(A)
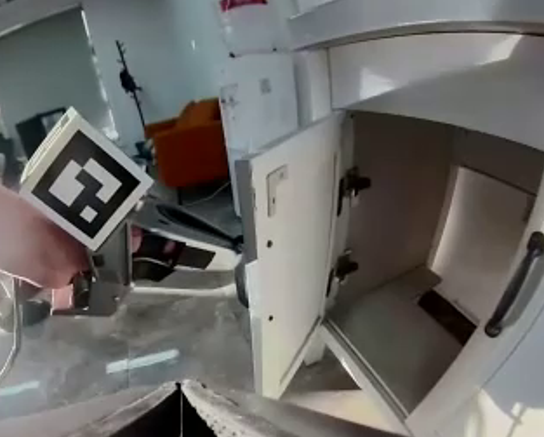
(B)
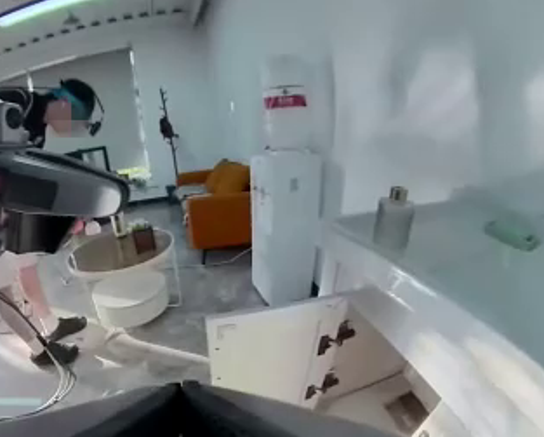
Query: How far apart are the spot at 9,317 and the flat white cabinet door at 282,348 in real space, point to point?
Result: Roughly 130.0 cm
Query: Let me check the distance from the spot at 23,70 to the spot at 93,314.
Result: Roughly 403.4 cm
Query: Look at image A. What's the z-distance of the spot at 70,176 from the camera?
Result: Roughly 12.8 cm
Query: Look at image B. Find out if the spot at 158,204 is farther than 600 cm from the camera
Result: No
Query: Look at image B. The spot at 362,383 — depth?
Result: Roughly 78.2 cm
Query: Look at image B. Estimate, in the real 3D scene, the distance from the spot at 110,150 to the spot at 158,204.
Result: Roughly 117.1 cm
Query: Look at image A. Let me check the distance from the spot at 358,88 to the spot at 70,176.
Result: Roughly 36.6 cm
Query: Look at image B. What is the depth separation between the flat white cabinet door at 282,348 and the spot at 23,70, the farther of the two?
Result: Roughly 200.5 cm
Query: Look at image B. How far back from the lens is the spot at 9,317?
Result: Roughly 78.7 cm
